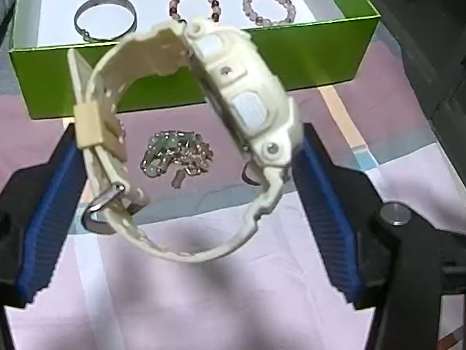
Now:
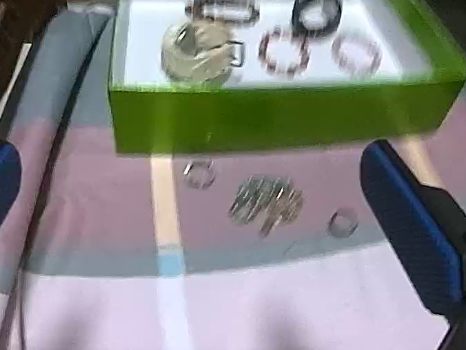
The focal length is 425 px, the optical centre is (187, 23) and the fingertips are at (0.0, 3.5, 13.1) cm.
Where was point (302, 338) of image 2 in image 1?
[223, 287]
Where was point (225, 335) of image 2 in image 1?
[144, 288]
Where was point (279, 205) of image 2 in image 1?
[188, 157]
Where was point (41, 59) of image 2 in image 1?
out of view
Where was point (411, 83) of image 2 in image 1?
[320, 29]
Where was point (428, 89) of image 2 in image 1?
[339, 35]
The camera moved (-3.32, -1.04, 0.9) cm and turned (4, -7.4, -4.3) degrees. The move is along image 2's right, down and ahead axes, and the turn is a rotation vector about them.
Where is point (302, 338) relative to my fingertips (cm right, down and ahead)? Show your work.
In image 1: (223, 287)
Lens distortion: too large to triangulate
Estimated depth: about 19.2 cm
Right of the camera: about 6.8 cm
Down from the camera: about 18.5 cm
From the fingertips = (right, down, depth) - fingertips = (6.8, 18.5, 19.2) - (0.0, 3.5, 13.1) = (6.8, 15.0, 6.1) cm
Is that point where the fingertips would close? no
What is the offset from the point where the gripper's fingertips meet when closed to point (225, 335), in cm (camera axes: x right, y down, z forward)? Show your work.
In image 1: (144, 288)
Lens distortion: too large to triangulate
Estimated depth: about 19.5 cm
Right of the camera: about 2.2 cm
Down from the camera: about 18.0 cm
From the fingertips = (right, down, depth) - fingertips = (2.2, 18.0, 19.5) - (0.0, 3.5, 13.1) = (2.2, 14.5, 6.4) cm
Is that point where the fingertips would close? no
